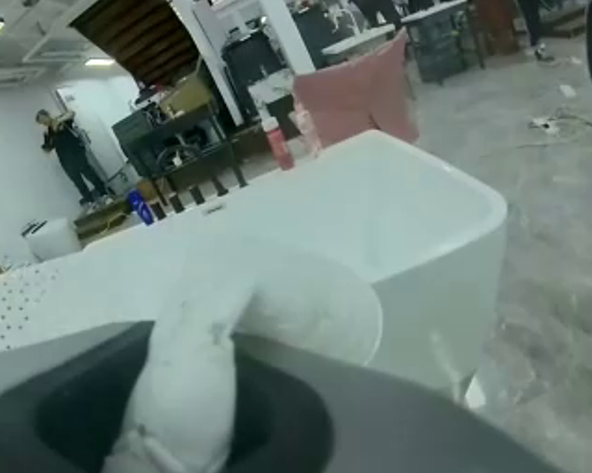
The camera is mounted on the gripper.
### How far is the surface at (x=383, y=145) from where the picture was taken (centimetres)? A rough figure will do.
101

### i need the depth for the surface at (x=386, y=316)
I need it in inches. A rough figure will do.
24

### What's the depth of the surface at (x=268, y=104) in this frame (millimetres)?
2549

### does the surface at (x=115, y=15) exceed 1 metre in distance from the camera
Yes.

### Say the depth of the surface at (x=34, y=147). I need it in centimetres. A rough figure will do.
252

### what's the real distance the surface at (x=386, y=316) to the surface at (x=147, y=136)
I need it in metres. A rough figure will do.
2.75

